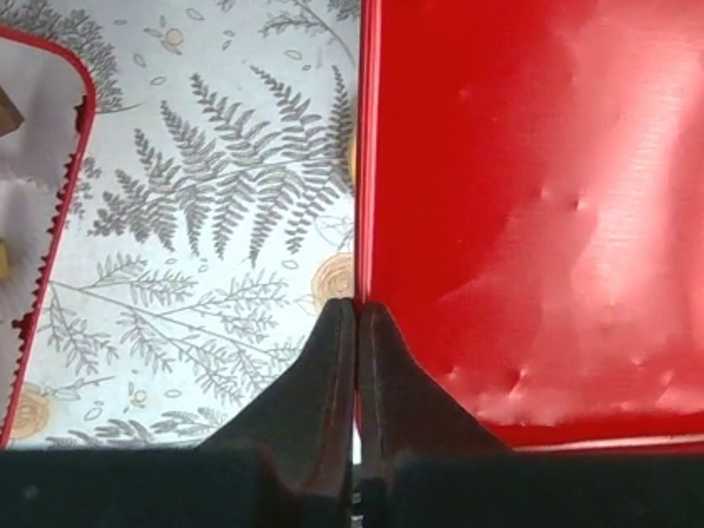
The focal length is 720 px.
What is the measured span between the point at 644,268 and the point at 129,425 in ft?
0.931

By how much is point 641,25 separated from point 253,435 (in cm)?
13.0

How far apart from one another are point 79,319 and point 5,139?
94 millimetres

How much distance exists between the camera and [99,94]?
32.2cm

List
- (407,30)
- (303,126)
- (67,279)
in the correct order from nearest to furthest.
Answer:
(407,30) → (67,279) → (303,126)

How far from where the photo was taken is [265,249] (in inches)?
14.85

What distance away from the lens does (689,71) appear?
6.43 inches

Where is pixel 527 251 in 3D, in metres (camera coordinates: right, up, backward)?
(0.041, 0.003, -0.168)

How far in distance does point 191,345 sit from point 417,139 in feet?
0.823

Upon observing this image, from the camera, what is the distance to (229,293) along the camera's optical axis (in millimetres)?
377

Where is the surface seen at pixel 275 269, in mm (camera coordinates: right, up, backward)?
(-40, -3, -383)

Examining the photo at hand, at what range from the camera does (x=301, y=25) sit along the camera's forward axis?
351 mm

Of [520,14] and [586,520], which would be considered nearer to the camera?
[586,520]

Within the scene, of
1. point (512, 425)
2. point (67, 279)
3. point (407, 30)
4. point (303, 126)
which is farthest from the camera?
point (303, 126)

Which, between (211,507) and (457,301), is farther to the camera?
(457,301)

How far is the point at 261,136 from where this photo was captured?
0.359 m

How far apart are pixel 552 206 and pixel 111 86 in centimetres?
23.1

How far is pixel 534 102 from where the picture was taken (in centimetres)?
15.8

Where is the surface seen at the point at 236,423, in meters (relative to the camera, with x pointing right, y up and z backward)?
(-0.013, -0.018, -0.084)

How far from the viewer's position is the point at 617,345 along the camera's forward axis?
0.592 ft

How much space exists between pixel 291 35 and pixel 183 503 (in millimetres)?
341

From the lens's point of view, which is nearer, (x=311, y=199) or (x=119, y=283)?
(x=119, y=283)

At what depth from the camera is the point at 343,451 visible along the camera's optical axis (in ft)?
0.251
